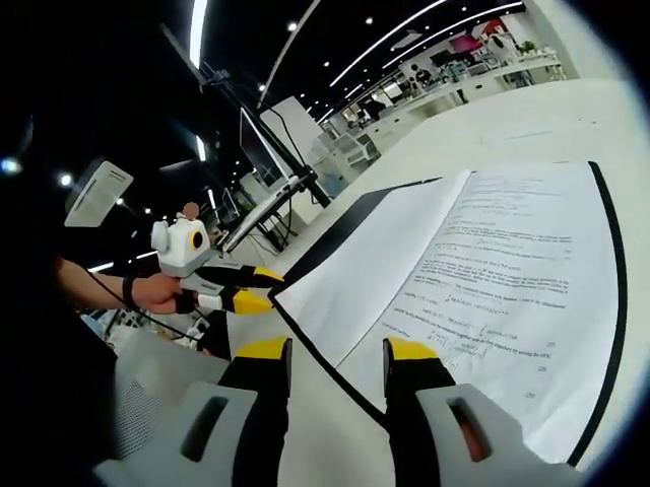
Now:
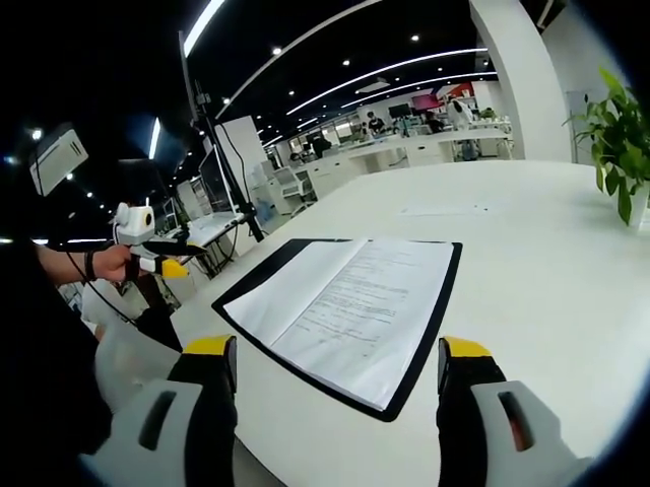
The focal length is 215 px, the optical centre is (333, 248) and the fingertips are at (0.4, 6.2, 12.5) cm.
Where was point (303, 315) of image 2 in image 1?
[395, 303]
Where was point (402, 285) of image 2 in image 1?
[556, 230]
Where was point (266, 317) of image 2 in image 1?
[333, 311]
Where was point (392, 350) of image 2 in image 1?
[581, 376]
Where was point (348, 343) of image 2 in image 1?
[493, 364]
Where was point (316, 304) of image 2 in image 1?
[416, 281]
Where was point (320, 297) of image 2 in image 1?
[422, 266]
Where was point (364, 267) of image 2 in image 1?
[483, 206]
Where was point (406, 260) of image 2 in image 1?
[542, 188]
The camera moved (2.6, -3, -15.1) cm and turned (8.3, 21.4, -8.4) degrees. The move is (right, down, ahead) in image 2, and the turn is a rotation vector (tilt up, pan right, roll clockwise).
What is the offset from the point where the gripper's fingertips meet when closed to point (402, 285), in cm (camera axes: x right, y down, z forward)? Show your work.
Match in image 1: (556, 230)
Lens distortion: too large to triangulate
Depth ~ 30.6 cm
Right of the camera ~ 10.3 cm
Down from the camera ~ 5.6 cm
From the fingertips = (right, down, depth) - fingertips = (10.3, 5.6, 30.6) - (0.4, 6.2, 12.5) = (9.9, -0.6, 18.1) cm
If I closed now, would that point be between the fingertips? no
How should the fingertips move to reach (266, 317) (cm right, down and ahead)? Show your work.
Match in image 1: (333, 311)
Lens distortion: too large to triangulate
Depth ~ 35.0 cm
Right of the camera ~ -11.7 cm
Down from the camera ~ 12.1 cm
From the fingertips = (right, down, depth) - fingertips = (-11.7, 12.1, 35.0) - (0.4, 6.2, 12.5) = (-12.1, 5.9, 22.5) cm
If I closed now, would that point be between the fingertips? no
